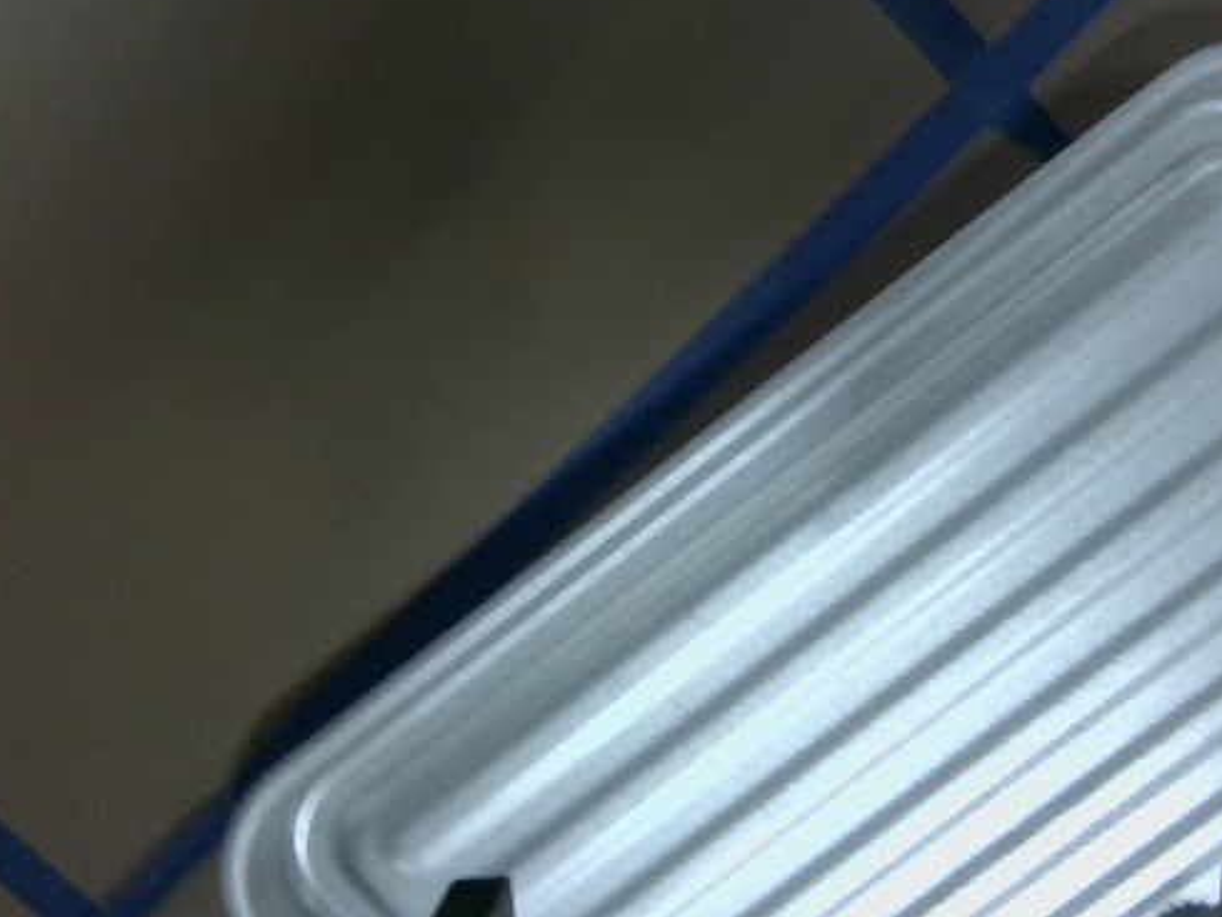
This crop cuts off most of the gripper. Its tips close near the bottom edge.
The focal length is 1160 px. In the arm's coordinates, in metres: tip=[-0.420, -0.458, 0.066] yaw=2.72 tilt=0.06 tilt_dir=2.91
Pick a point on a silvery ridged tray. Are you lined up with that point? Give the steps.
Silvery ridged tray: pixel (973, 630)
Where the gripper would land: (814, 735)
Error right in the picture ≈ 0.032 m
Error up in the picture ≈ 0.021 m
Picture right, in the arm's axes = (cos(yaw), sin(yaw)) = (cos(2.72), sin(2.72)) = (-0.912, 0.409)
Picture up, in the arm's axes = (-sin(yaw), cos(yaw)) = (-0.409, -0.912)
Move = error right × picture right + error up × picture up = 0.032 × (-0.912, 0.409) + 0.021 × (-0.409, -0.912) = (-0.038, -0.006) m
Goal = tip + move = (-0.420, -0.458) + (-0.038, -0.006) = (-0.458, -0.464) m
Distance to move = √((-0.038)² + (-0.006)²) = 0.038 m
Lined up (within 0.02 m)? 0.038 ≥ 0.02, so no
